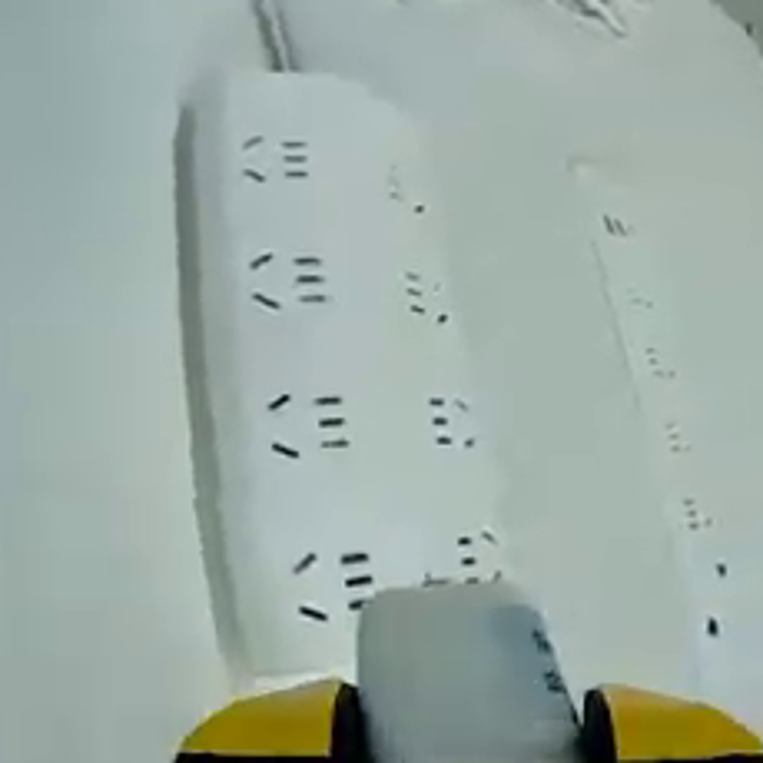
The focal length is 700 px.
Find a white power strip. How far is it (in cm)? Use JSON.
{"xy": [343, 386], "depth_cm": 20.4}
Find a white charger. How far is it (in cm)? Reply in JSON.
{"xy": [466, 665], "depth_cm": 11.0}
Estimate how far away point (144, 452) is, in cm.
18.6
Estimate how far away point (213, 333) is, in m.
0.201
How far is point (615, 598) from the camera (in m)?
0.298
